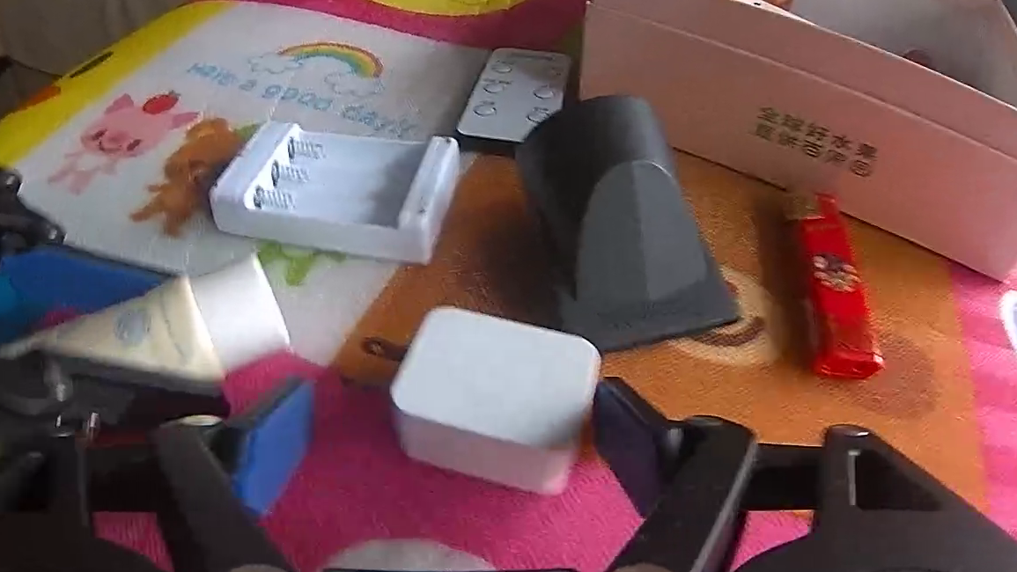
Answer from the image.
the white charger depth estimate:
5 inches
